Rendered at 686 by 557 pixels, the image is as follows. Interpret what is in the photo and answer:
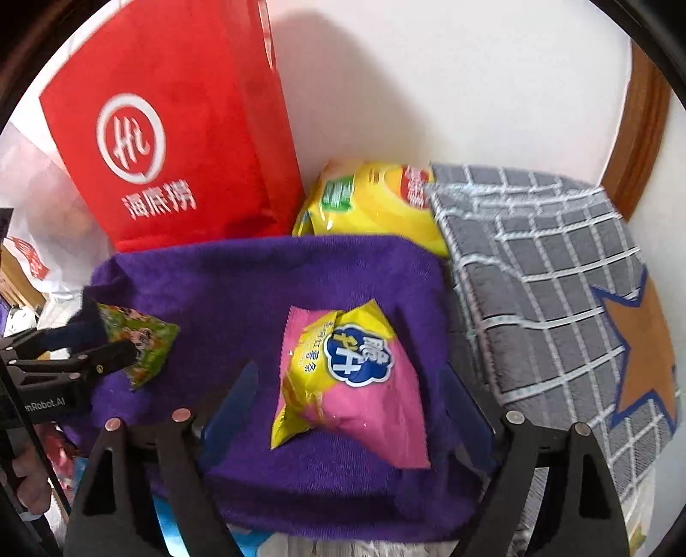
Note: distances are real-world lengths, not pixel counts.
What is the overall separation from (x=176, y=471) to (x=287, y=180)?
23.1 centimetres

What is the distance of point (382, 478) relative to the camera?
126mm

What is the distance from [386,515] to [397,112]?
1.120 feet

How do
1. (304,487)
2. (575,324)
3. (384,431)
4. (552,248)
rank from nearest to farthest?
(384,431), (304,487), (575,324), (552,248)

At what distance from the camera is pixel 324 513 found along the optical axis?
11.4 centimetres

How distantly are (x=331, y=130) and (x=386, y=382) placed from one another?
256mm

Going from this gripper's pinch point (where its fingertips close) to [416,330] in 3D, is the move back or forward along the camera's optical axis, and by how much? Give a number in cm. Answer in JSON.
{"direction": "forward", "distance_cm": 2.7}

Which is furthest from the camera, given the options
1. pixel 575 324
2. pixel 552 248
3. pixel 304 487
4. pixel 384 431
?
pixel 552 248

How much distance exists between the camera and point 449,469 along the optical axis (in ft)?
0.345

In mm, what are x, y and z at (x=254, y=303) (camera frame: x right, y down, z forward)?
(-78, 10, 208)

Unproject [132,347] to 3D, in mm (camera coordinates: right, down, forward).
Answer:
(-170, 43, 152)

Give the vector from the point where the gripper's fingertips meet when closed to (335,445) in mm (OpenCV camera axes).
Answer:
(-10, 57, 13)

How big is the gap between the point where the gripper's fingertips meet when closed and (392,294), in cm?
7.2

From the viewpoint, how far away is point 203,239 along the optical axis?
211mm

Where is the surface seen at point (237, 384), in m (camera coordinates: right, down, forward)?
(-0.040, 0.033, 0.085)

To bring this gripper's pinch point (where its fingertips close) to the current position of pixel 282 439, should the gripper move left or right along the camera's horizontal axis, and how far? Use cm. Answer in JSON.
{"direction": "left", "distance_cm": 4.0}

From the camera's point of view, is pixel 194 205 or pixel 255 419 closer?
pixel 255 419

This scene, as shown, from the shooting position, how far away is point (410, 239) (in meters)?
0.199

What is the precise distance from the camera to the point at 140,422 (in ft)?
0.474

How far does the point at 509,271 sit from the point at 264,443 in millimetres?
205

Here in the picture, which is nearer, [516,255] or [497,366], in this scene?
[497,366]

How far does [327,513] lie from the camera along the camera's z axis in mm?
114

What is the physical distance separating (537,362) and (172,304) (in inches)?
11.73

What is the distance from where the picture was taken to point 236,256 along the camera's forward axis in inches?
8.41

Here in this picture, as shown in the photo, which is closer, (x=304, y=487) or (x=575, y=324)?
(x=304, y=487)

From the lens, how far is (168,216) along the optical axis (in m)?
0.190

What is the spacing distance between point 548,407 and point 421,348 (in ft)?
0.295
